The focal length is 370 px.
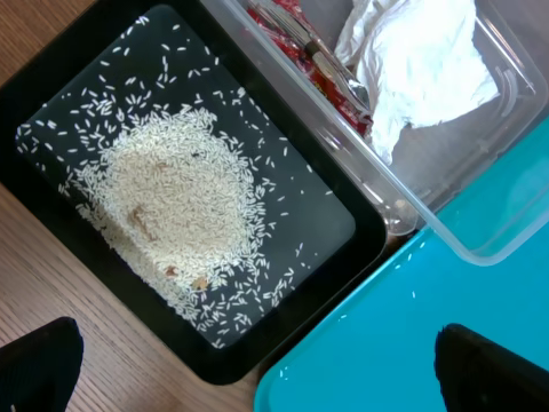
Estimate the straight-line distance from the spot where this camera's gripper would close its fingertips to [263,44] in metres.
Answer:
0.21

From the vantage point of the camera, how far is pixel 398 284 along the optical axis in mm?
334

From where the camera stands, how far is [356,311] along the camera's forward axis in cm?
33.2

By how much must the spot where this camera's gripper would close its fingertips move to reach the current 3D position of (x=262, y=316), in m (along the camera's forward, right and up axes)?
(0.228, -0.006, -0.062)

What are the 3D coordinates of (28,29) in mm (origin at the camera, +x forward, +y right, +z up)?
(280, -192, 138)

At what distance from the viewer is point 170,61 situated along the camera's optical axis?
0.29m

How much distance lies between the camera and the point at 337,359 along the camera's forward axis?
0.34 meters

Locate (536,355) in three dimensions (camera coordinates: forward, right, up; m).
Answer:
(0.360, 0.250, -0.142)

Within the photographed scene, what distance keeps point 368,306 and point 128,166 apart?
9.37 inches

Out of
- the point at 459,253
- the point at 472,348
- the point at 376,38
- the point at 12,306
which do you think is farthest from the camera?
the point at 12,306

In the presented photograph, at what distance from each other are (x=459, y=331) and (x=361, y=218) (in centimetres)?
23.0

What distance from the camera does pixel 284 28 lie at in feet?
0.90

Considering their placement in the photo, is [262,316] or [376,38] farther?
[262,316]

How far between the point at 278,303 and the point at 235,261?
0.05m

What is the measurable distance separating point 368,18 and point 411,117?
0.08m

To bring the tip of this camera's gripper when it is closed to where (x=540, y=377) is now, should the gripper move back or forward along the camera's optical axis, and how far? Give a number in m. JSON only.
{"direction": "back", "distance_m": 0.028}

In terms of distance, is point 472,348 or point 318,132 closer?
point 472,348

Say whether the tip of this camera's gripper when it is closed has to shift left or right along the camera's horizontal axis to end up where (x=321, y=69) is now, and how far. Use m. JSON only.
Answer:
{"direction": "right", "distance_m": 0.037}

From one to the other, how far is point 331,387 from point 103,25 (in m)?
0.35

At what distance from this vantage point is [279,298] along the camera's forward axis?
0.32 m

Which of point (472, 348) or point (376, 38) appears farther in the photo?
point (376, 38)

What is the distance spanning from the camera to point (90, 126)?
28.9cm

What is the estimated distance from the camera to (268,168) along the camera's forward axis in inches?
12.20

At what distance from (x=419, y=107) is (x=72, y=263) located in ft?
1.02

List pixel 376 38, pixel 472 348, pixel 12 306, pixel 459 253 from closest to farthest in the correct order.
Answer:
1. pixel 472 348
2. pixel 459 253
3. pixel 376 38
4. pixel 12 306

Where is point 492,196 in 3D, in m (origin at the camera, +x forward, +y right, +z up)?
(0.337, 0.194, 0.009)

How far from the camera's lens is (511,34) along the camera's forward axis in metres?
0.32
